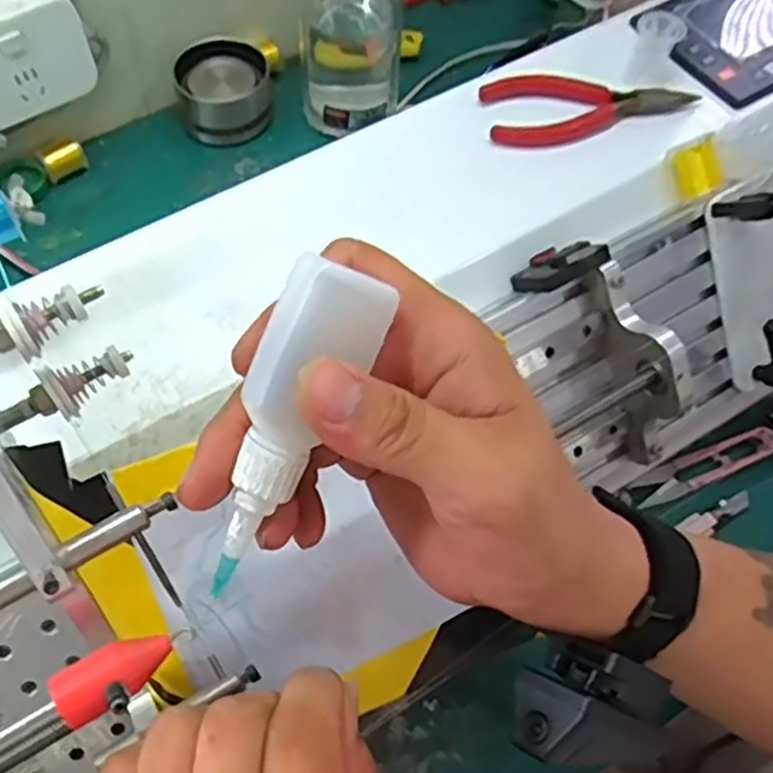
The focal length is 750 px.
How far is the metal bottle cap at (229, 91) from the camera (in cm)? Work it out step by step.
Edges: (223, 37), (223, 146)
True size across the view ≈ 8.8 cm
Size in pixels = 146 - 37 = 109 px
Distance = focal length × true size / size in pixels = 750 × 8.8 / 109 = 60.6 cm
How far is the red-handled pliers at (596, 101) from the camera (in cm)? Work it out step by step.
Edges: (478, 101), (698, 101)
True size across the view ≈ 12.6 cm
Size in pixels = 698 - 478 = 220 px
Distance = focal length × true size / size in pixels = 750 × 12.6 / 220 = 43.0 cm
